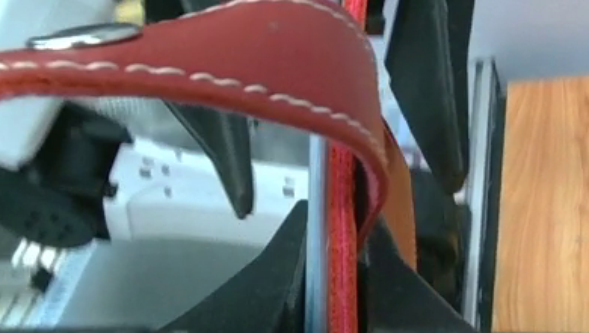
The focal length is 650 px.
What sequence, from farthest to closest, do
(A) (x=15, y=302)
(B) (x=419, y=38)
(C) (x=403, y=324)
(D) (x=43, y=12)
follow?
1. (A) (x=15, y=302)
2. (D) (x=43, y=12)
3. (B) (x=419, y=38)
4. (C) (x=403, y=324)

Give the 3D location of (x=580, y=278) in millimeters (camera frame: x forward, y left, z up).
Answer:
(537, -246, -96)

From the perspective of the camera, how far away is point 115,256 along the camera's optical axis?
0.786 meters

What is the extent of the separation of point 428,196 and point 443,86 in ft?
0.974

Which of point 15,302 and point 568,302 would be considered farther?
point 15,302

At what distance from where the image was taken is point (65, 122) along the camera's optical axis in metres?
0.496

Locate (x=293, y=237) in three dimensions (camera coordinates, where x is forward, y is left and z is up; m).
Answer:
(0.119, 0.000, -0.013)

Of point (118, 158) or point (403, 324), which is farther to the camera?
point (118, 158)

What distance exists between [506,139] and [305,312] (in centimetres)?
61.7

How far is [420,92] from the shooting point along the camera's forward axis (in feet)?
0.721

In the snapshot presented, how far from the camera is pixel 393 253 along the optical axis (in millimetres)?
108

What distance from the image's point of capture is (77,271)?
790mm

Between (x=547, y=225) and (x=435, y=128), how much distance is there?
1.381 ft

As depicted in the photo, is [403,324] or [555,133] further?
[555,133]

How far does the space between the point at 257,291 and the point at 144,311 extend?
2.133 ft

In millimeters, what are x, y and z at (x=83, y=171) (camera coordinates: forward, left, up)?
(478, 147, -3)

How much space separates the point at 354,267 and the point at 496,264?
0.518 meters

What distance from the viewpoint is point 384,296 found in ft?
0.297

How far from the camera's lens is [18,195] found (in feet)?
1.498

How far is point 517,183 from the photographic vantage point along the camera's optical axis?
625 mm

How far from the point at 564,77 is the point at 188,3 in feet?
1.974

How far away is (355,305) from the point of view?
3.56 inches

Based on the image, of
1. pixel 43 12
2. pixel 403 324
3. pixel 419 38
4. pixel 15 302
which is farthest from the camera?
pixel 15 302
